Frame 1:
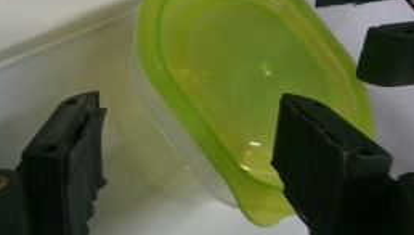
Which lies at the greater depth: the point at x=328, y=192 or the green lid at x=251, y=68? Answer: the green lid at x=251, y=68
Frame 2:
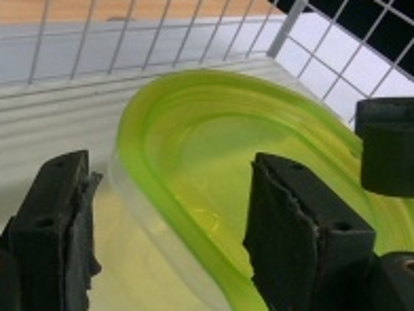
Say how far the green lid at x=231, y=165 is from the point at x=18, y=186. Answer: 8.6 cm
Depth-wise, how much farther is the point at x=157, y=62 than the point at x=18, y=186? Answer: 11.9 cm
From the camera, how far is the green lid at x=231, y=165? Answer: 16.1 cm
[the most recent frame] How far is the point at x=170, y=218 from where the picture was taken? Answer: 11.6 cm
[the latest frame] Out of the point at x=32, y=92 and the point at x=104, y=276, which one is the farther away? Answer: the point at x=32, y=92
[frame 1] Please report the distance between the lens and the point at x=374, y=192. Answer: 7.4 cm
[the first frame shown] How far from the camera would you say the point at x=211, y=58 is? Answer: 12.2 cm
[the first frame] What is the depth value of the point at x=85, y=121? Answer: 8.5 cm
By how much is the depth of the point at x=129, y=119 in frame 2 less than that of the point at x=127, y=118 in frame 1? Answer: 2.4 cm
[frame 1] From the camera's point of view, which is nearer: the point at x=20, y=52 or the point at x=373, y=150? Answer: the point at x=373, y=150
